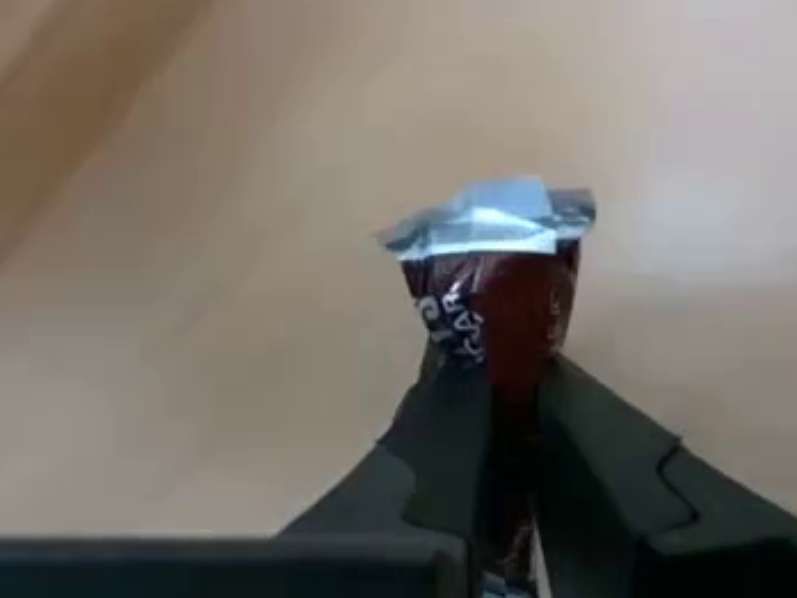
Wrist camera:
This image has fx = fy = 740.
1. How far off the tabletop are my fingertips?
2.2 centimeters
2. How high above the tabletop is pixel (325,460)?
0.0 centimeters
